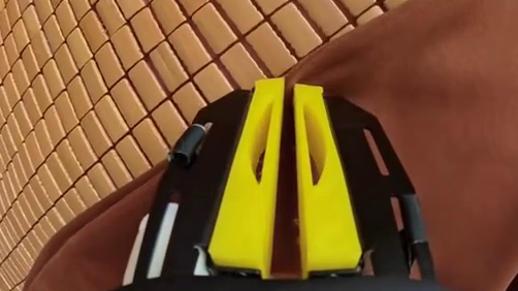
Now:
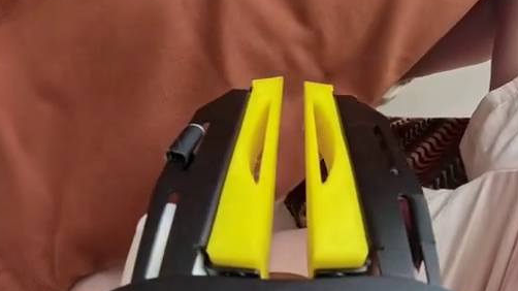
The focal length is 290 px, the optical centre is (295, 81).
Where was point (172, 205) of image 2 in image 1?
on the gripper
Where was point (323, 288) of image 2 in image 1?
on the gripper
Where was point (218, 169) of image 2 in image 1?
on the gripper
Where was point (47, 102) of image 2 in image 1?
out of view
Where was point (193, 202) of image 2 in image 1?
on the gripper
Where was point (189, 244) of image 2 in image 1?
on the gripper
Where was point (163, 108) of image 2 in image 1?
out of view
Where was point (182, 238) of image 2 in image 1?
on the gripper
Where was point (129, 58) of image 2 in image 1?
out of view
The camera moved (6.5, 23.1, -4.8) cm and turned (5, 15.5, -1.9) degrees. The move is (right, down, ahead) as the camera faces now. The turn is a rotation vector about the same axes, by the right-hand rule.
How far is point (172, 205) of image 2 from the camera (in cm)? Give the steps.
In image 1: it moves with the camera, so can't triangulate
Depth ≈ 6.9 cm
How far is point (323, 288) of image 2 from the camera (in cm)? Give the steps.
In image 1: it moves with the camera, so can't triangulate
Depth ≈ 4.9 cm
